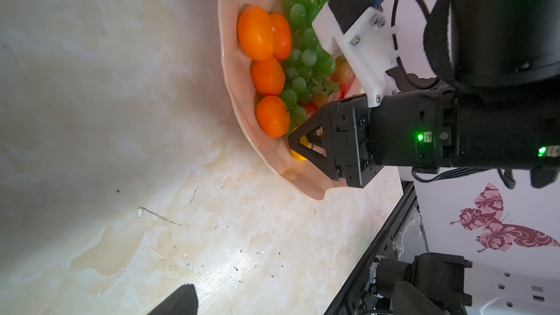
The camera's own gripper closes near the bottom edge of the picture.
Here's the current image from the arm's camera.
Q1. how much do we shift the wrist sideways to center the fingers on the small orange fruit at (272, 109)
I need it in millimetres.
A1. Roughly 21 mm left.

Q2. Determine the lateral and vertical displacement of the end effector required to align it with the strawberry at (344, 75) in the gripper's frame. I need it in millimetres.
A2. Go 71 mm right and 77 mm up.

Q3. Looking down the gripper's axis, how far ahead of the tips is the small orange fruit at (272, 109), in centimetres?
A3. About 16.9 cm.

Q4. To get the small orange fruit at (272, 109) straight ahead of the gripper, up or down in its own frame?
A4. You'd move up.

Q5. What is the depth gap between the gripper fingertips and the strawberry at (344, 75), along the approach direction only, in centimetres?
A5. About 24.5 cm.

